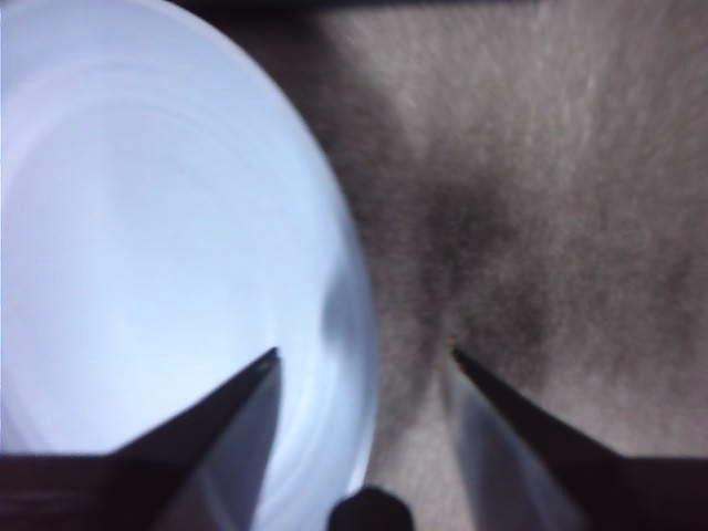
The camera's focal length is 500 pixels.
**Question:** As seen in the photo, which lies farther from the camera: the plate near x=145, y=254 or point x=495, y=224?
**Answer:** the plate near x=145, y=254

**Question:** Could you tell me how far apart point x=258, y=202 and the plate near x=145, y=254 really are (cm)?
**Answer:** about 4.8 centimeters

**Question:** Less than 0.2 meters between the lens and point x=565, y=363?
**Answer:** yes

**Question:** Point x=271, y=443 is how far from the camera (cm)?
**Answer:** about 11.3 centimeters

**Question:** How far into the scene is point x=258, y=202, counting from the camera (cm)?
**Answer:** about 15.0 centimeters

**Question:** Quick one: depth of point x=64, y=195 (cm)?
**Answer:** about 17.7 centimeters

